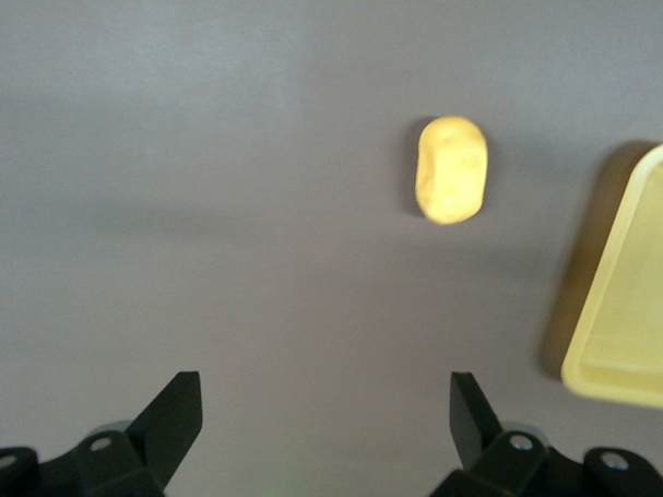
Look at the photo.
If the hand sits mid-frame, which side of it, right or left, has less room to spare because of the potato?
right
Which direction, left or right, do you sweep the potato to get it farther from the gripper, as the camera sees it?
right
